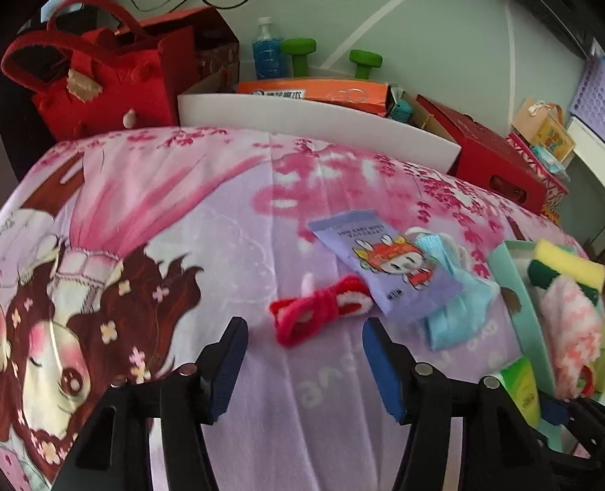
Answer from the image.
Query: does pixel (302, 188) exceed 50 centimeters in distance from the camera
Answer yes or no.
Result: no
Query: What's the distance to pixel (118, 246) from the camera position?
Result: 14.3 centimeters
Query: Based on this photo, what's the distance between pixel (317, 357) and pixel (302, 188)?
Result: 13.9 centimeters
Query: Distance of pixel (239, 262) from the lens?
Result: 15.2 centimeters
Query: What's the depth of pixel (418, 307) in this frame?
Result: 12.3 centimeters
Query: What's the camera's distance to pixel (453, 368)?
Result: 12.7 centimeters
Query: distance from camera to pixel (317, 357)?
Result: 12.3 centimeters
